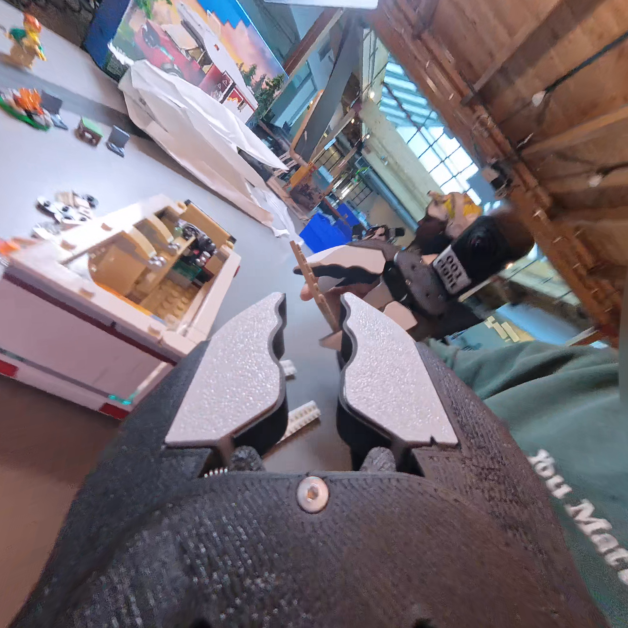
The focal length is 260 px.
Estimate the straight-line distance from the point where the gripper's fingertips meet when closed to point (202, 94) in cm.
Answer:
40.3

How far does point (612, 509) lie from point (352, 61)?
141.8cm

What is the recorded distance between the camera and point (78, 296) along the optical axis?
8.9cm

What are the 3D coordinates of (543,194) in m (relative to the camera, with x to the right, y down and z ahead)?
(3.740, -1.952, 4.301)

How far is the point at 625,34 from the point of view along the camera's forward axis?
217.5 centimetres

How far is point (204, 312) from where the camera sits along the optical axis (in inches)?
5.13

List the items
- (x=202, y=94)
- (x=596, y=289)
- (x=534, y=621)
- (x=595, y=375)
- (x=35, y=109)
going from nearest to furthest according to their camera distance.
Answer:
(x=534, y=621)
(x=35, y=109)
(x=595, y=375)
(x=202, y=94)
(x=596, y=289)

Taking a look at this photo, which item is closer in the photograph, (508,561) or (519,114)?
(508,561)

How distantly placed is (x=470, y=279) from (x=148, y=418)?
249 mm

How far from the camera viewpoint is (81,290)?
0.090 metres

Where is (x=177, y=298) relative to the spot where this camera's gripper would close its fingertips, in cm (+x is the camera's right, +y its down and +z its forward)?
(-10.0, -0.3, 4.9)

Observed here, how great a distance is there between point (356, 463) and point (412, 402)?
0.733 feet

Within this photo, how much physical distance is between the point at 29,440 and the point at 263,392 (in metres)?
0.110

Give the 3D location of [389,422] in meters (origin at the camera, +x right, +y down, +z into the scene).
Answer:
(0.019, 0.028, 0.067)

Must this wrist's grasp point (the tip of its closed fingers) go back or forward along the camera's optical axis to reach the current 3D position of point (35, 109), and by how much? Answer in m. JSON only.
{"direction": "forward", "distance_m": 0.080}

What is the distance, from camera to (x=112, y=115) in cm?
34.7

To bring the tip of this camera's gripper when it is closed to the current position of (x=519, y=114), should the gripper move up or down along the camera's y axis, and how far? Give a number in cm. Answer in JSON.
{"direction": "up", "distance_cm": 283.1}

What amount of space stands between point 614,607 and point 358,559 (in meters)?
0.250

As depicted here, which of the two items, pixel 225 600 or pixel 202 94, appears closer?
pixel 225 600

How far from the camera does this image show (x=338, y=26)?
491.8 centimetres

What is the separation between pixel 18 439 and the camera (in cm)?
10.5

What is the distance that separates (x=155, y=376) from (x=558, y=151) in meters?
5.412

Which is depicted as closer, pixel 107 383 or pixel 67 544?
pixel 67 544

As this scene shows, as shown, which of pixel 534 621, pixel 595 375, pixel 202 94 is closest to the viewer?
pixel 534 621

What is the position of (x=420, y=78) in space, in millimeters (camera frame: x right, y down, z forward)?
(1703, -3763, 4201)

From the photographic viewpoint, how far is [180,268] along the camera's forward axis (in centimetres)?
19.6

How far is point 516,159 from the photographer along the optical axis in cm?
412.7
